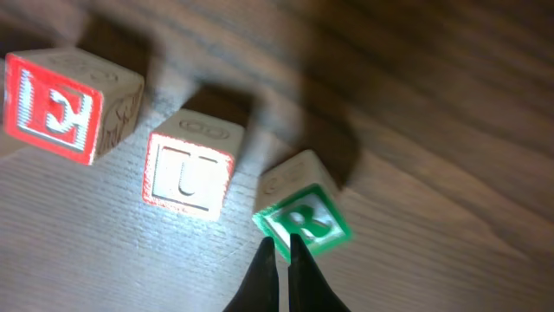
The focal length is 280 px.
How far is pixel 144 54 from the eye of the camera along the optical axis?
11.2 cm

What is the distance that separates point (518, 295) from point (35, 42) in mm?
274

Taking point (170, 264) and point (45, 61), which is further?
point (170, 264)

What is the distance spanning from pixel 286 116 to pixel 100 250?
12.9 centimetres

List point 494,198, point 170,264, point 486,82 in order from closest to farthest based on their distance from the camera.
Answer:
1. point 486,82
2. point 494,198
3. point 170,264

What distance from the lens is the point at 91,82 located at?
9.2cm

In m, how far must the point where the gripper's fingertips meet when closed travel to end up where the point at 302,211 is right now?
0.022

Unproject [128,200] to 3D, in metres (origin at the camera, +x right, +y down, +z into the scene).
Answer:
(-0.074, 0.023, 0.142)

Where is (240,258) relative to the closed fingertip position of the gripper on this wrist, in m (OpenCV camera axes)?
(-0.019, 0.023, 0.061)

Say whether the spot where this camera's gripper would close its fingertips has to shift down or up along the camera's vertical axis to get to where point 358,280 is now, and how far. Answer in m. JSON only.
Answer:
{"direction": "down", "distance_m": 0.037}

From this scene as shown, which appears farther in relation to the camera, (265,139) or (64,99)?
(265,139)

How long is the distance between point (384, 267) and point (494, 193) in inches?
2.61

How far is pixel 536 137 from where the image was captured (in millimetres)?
122

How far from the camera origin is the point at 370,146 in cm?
12.6

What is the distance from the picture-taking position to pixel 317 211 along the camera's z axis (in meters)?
0.109

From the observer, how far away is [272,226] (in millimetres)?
111

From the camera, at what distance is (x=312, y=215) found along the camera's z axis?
109 mm

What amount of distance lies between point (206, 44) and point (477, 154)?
127 millimetres

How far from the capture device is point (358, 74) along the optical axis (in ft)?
0.372

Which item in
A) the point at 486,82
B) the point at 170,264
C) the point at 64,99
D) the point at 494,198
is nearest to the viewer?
the point at 64,99

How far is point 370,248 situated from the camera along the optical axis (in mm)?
150

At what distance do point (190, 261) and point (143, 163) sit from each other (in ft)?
0.206

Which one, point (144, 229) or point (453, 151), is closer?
point (453, 151)

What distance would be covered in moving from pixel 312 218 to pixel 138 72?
9.2cm

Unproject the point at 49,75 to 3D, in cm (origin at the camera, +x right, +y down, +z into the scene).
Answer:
(-7.0, -2.5, 8.7)

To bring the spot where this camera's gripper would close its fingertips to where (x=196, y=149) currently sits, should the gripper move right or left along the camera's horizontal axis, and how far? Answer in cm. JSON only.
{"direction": "left", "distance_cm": 2.6}

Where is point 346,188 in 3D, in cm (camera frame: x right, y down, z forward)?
(3.5, 1.6, 13.5)
